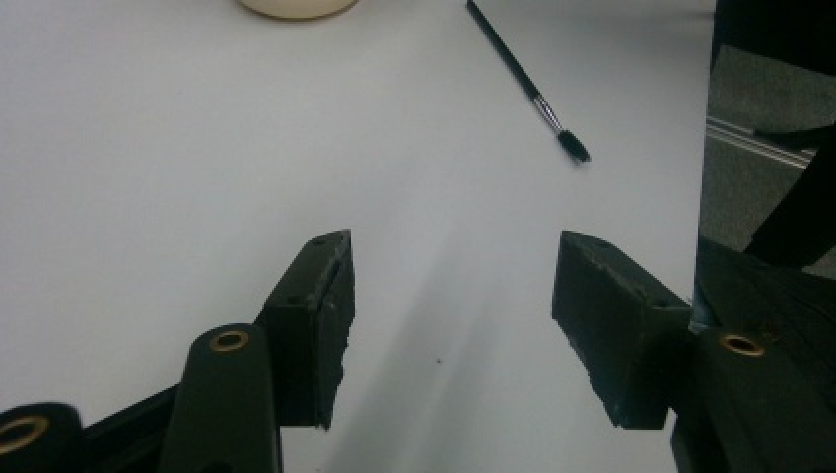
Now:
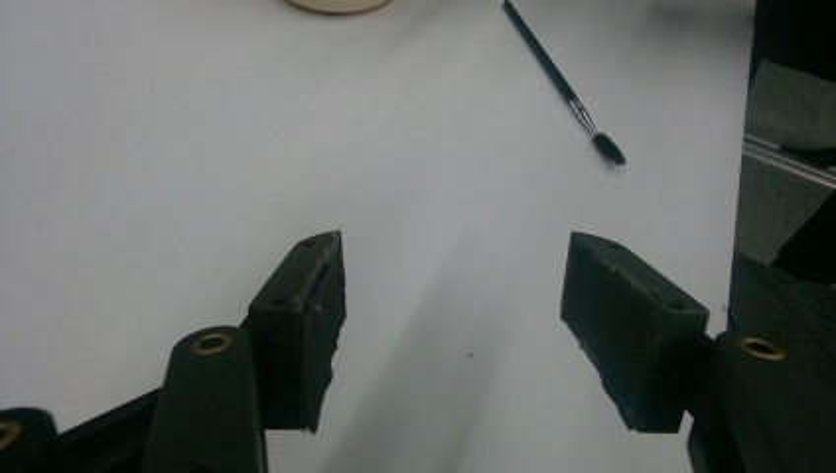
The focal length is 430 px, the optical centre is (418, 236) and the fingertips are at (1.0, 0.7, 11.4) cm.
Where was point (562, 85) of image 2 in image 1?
[526, 83]
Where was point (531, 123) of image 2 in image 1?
[497, 122]
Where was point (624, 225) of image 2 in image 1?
[594, 221]
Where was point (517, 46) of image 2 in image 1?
[482, 46]
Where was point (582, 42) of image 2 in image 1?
[545, 39]
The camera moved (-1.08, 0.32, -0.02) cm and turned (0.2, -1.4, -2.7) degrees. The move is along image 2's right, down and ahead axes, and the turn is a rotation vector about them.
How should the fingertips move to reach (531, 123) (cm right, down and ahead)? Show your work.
Same point in image 1: (497, 122)
Lens distortion: small
Without the rotation = (497, 122) rotated by (-0.2, 1.4, 2.7) degrees = (513, 127)
Parallax in x = 513 - 531 = -18 px
Pixels from centre = 513 - 418 = 95 px
Depth = (focal length * move right - pixels from centre * move ahead) / parallax = (430 * (-1.08) - 95 * (-0.02)) / (-18) = (-464.4 - (-1.9)) / (-18) = -462.5 / (-18) = 25.7 cm
Right of the camera = (x - centre x) * depth / focal length = (531 - 418) * 25.7 / 430 = 6.8 cm
Down from the camera = (y - centre y) * depth / focal length = (123 - 236) * 25.7 / 430 = -6.8 cm
Offset = (right, down, depth) - fingertips = (6.8, -6.8, 25.7) - (1.0, 0.7, 11.4) = (5.8, -7.5, 14.3) cm
Between the fingers? no
